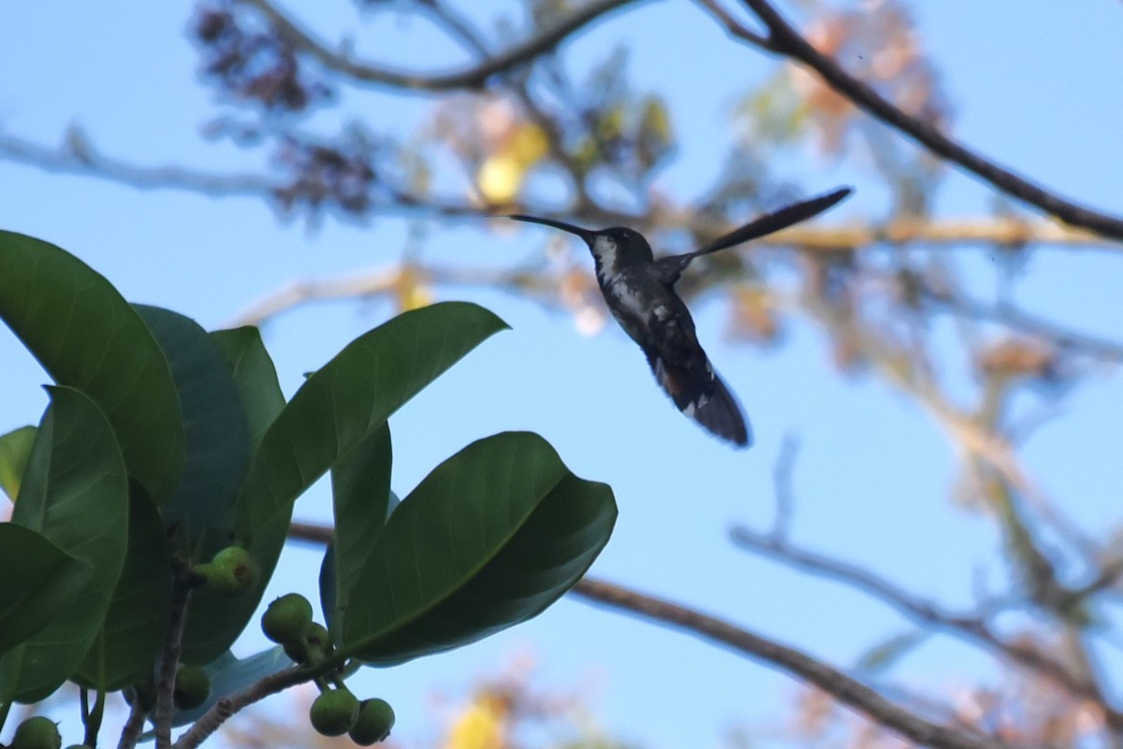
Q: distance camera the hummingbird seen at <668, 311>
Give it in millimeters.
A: 679 millimeters.
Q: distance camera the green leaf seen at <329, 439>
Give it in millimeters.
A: 505 millimeters.
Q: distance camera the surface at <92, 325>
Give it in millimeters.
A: 499 millimeters.
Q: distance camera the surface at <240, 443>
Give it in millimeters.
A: 520 millimeters.
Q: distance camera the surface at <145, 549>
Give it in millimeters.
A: 497 millimeters.
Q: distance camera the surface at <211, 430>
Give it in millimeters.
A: 517 millimeters.
